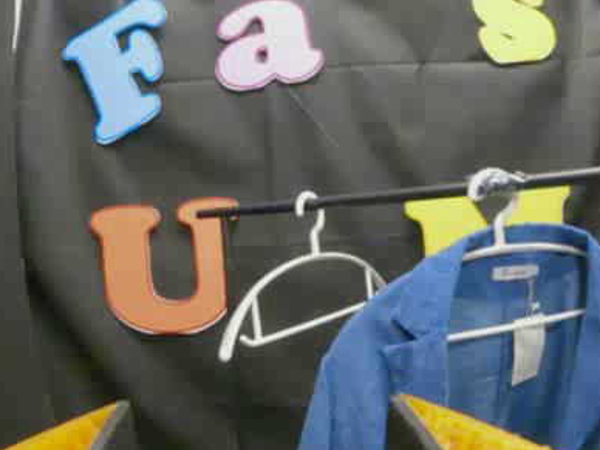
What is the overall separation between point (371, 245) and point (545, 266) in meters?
0.465

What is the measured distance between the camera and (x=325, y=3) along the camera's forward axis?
95.6 cm

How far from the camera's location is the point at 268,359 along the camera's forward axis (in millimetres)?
930

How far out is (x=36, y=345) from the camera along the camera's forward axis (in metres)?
0.879

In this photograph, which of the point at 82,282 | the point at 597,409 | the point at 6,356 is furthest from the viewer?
the point at 82,282

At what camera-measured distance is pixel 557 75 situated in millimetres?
924

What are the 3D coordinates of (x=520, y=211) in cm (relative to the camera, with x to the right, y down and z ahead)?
(43.5, -2.6, 90.7)

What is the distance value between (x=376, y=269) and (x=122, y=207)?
514 mm

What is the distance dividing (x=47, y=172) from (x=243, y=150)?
16.40 inches

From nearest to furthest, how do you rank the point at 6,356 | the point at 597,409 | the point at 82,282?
the point at 597,409 < the point at 6,356 < the point at 82,282

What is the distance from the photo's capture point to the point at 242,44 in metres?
0.950

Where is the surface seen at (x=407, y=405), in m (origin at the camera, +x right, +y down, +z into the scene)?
(0.035, 0.065, 0.145)

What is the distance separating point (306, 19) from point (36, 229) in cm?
75.6

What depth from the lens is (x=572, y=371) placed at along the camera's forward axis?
0.470m

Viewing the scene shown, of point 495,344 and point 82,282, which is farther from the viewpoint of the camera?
point 82,282

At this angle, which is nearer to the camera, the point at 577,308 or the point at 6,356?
the point at 577,308

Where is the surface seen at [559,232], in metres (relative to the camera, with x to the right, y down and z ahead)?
(0.282, 0.013, 0.486)

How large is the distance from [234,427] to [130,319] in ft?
1.082

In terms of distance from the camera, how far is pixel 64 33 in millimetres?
959

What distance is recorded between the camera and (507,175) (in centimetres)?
48.1

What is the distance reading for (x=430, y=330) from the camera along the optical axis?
442 millimetres

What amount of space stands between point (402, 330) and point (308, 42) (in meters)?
0.724

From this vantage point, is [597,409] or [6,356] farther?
[6,356]
